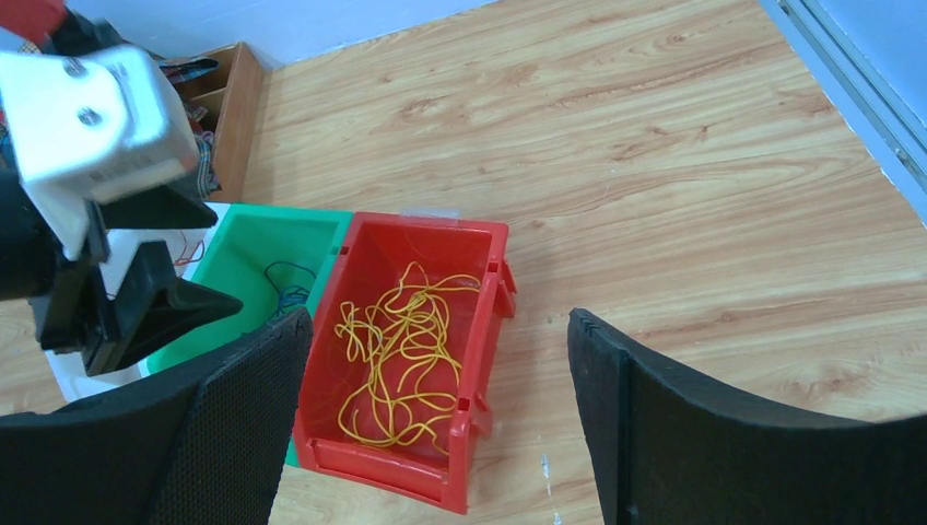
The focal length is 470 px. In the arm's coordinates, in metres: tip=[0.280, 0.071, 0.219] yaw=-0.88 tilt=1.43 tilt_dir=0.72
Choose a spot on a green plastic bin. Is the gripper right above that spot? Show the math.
Green plastic bin: pixel (265, 234)
Going straight down, the gripper lands at: (528, 444)
Error right in the picture ~ -0.205 m
Error up in the picture ~ 0.169 m
Picture right, in the arm's axes = (cos(yaw), sin(yaw)) = (cos(-0.88), sin(-0.88)) = (0.637, -0.771)
Picture up, in the arm's axes = (-sin(yaw), cos(yaw)) = (0.771, 0.637)
Move = error right * picture right + error up * picture up = -0.205 * (0.637, -0.771) + 0.169 * (0.771, 0.637) = (0.000, 0.266) m
Goal = tip + move = (0.280, 0.071) + (0.000, 0.266) = (0.280, 0.337) m
Length of the move = sqrt(0.000**2 + 0.266**2) = 0.266 m
Lined up (within 0.02 m)? 0.266 >= 0.02, so no
